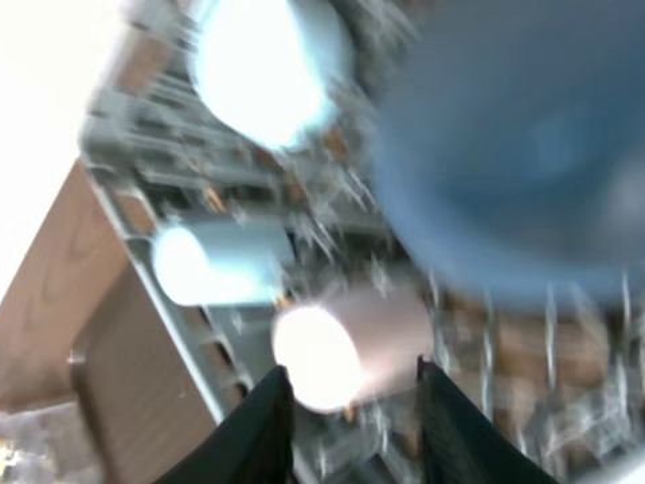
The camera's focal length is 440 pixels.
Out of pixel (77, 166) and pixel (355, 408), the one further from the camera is pixel (77, 166).
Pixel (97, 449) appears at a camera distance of 0.584 m.
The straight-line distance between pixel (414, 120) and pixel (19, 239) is 0.734 m.
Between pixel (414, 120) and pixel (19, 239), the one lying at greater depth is pixel (19, 239).
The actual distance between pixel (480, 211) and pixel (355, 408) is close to 0.194 m.
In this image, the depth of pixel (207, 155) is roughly 0.441 m.
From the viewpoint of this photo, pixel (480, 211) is 0.211 m away.
